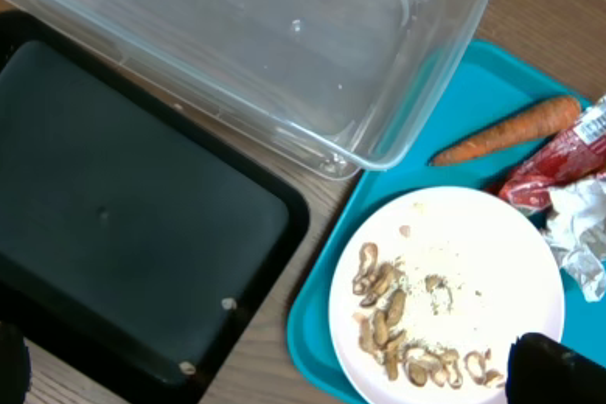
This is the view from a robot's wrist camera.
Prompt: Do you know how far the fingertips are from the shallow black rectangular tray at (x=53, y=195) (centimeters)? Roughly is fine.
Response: 33

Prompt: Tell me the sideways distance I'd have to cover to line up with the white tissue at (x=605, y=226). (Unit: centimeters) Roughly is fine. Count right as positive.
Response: 25

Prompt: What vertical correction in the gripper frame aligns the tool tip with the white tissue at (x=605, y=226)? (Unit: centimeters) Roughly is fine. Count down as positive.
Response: 13

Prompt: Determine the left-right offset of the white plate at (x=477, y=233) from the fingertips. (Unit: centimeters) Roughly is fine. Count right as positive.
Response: 17

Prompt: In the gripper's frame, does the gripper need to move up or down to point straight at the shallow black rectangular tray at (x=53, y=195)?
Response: down

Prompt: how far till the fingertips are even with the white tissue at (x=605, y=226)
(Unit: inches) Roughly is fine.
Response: 10

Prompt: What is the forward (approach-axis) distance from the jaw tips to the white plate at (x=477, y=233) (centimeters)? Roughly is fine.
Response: 27

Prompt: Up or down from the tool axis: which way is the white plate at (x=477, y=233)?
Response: down

